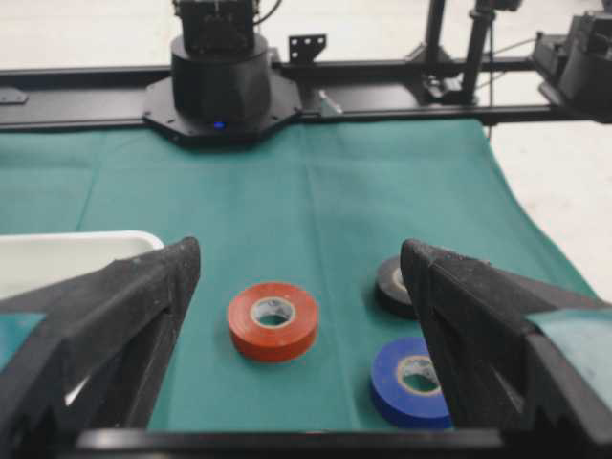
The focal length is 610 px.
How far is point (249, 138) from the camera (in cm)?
75.0
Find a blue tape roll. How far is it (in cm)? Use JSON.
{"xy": [406, 392], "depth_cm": 44.1}
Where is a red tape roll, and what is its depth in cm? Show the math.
Location: (273, 317)
Edge pixels: (228, 322), (317, 322)
Size in pixels = 317 - 228 = 89 px
Real size ≈ 7.3 cm
Distance from the camera = focal length × real size / size in pixels = 610 × 7.3 / 89 = 50.0 cm
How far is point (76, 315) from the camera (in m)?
0.10
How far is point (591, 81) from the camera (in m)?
0.81
